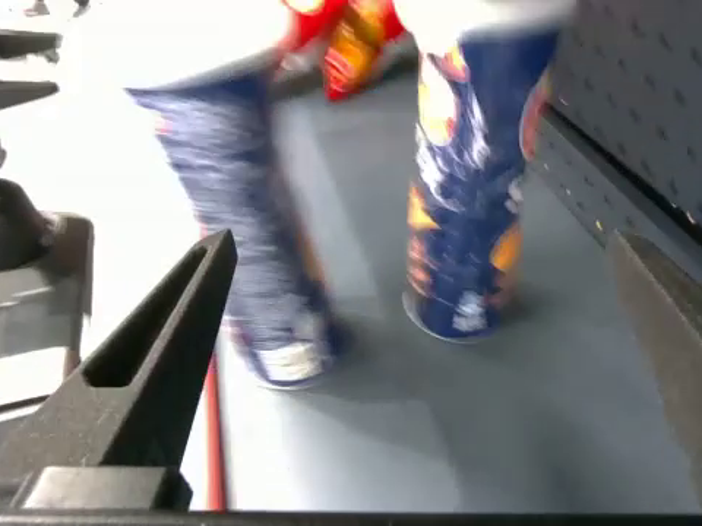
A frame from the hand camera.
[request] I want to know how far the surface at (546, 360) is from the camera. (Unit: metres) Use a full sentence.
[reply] Along the camera's viewing axis, the surface at (546, 360) is 0.306 m out.
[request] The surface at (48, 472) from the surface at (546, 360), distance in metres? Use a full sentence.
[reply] Taking depth into account, the surface at (48, 472) and the surface at (546, 360) are 0.295 m apart.
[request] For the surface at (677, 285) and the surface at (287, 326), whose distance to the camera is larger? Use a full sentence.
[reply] For the surface at (677, 285) versus the surface at (287, 326), the deeper object is the surface at (287, 326).
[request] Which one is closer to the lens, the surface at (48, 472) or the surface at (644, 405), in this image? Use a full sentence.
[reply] Checking the surface at (48, 472) against the surface at (644, 405), the one with less depth is the surface at (48, 472).
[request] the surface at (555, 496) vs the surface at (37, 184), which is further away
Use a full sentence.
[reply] Comparing how far the surface at (555, 496) and the surface at (37, 184) are from the camera, the farther is the surface at (37, 184).
